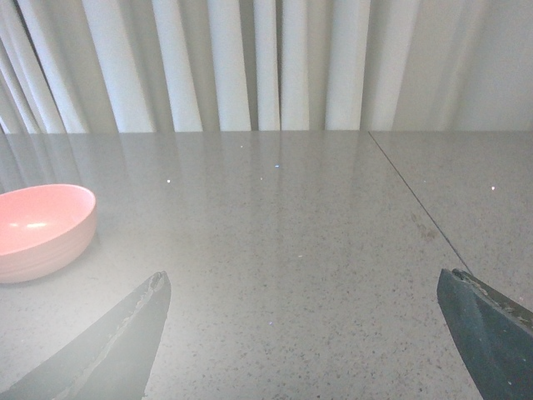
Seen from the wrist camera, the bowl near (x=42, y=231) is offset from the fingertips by 26 cm left.
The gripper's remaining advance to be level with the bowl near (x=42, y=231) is 23 cm.
